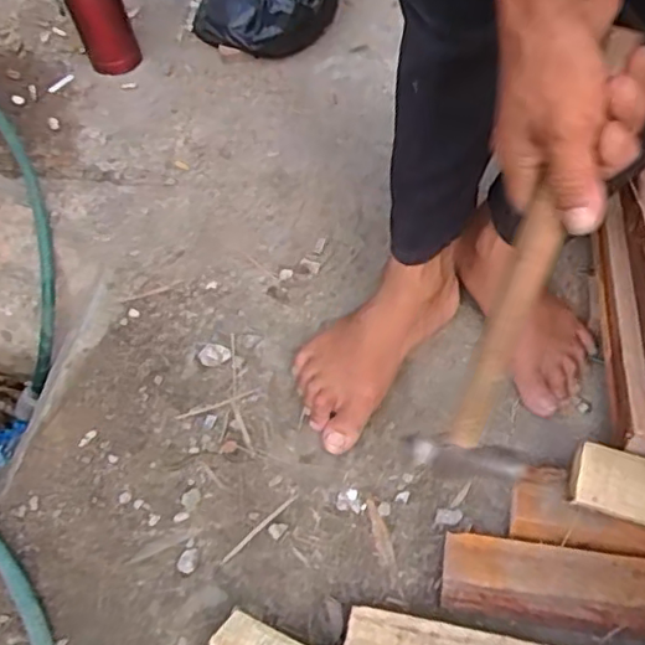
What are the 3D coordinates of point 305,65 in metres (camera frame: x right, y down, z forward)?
(-0.025, -0.392, 1.075)

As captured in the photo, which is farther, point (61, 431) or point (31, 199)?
point (31, 199)

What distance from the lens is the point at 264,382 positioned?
2.530 feet

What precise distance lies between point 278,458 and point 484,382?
324 mm

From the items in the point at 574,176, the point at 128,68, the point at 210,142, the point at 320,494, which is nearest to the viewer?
the point at 574,176

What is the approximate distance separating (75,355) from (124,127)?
14.76 inches

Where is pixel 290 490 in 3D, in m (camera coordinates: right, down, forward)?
(-0.029, 0.161, 0.696)

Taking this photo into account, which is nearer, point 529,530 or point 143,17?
point 529,530

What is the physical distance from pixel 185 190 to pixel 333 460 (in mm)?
425

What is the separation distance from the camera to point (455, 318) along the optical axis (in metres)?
0.789

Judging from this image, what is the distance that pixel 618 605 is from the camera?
0.587m

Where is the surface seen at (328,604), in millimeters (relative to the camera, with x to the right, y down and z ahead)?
(6, 249, 643)

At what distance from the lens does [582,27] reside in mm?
362

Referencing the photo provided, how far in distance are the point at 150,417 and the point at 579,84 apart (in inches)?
21.43

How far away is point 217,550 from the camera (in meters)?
0.672

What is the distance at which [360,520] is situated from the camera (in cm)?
67.9

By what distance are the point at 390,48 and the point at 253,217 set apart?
398 millimetres

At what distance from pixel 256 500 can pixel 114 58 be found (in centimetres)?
68.9

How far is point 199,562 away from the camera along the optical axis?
666 millimetres

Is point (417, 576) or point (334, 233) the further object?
point (334, 233)

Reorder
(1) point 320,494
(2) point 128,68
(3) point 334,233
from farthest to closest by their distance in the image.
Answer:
(2) point 128,68 > (3) point 334,233 > (1) point 320,494

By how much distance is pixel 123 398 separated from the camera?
2.522 ft

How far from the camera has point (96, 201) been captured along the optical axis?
93.4 centimetres
